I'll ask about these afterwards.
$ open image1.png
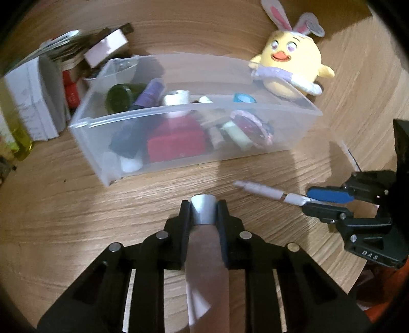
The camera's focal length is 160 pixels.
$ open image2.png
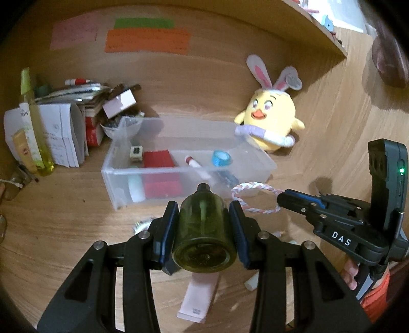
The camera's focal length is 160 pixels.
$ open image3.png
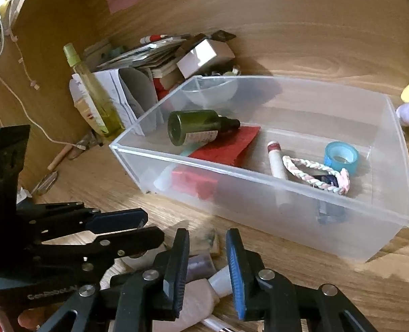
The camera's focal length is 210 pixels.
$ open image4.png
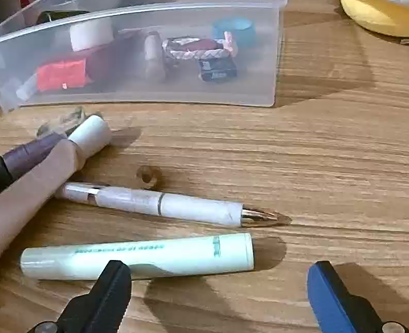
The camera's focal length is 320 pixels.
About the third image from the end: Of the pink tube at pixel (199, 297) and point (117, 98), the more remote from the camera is point (117, 98).
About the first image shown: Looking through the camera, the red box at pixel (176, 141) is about 12.5 centimeters away.
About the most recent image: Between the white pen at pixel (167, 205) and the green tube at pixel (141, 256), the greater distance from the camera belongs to the white pen.
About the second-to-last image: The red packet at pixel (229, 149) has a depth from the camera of 23.2 centimeters.
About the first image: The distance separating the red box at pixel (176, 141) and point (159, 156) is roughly 2.3 centimeters.
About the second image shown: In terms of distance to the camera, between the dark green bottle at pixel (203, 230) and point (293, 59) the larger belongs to point (293, 59).
